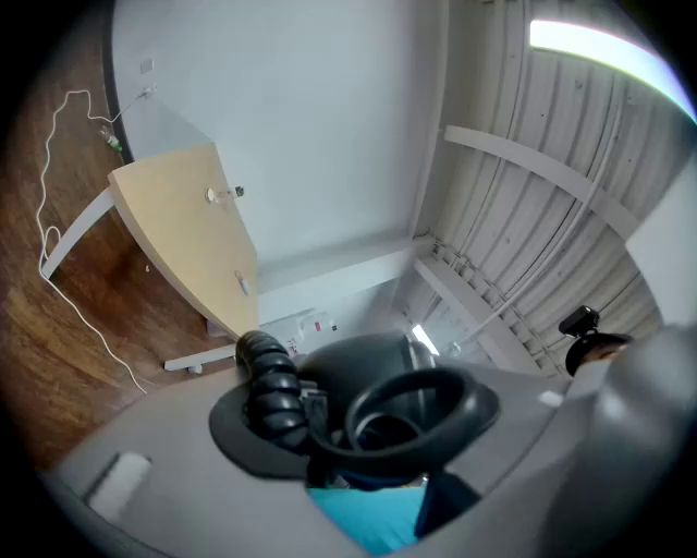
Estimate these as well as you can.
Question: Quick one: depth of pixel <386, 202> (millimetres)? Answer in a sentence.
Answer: The z-distance from the camera to pixel <386, 202> is 1477 millimetres.

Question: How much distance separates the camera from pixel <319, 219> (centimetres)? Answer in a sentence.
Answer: The camera sees pixel <319, 219> at a depth of 135 centimetres.

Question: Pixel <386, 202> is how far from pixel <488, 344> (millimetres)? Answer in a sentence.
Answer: The vector from pixel <488, 344> to pixel <386, 202> has a length of 1679 millimetres.

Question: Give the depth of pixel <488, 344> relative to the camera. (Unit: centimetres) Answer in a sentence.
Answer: Pixel <488, 344> sits 122 centimetres from the camera.

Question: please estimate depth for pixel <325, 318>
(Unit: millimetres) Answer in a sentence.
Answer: Pixel <325, 318> appears at a camera distance of 1985 millimetres.

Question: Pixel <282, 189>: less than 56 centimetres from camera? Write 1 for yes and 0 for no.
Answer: 0

